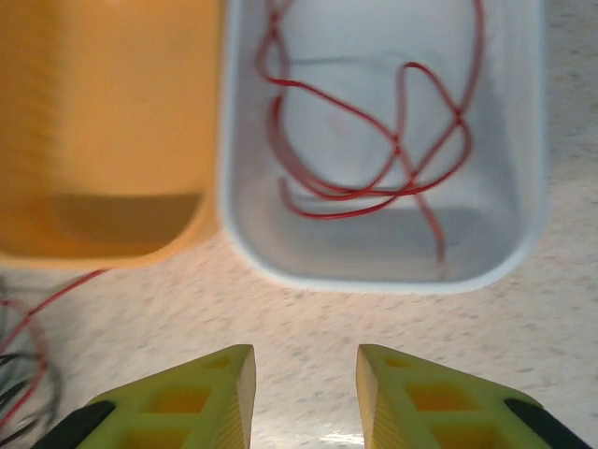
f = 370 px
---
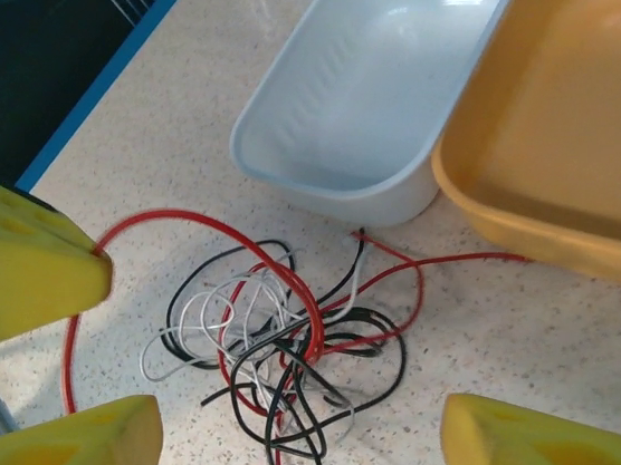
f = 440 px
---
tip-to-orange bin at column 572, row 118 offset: right 0.18 m / up 0.03 m / forward 0.23 m
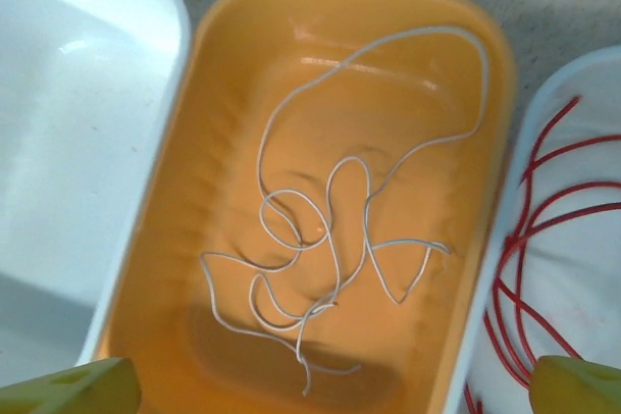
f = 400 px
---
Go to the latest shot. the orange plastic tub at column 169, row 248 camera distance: 0.22 m
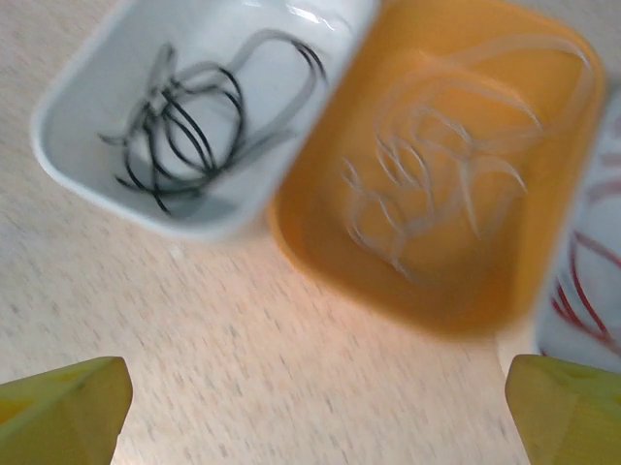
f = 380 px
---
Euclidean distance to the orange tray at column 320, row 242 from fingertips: 0.19 m
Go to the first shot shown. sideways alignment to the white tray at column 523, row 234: right 0.11 m
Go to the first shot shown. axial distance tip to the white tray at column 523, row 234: 0.09 m
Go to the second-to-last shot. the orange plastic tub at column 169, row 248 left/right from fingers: left 0.09 m
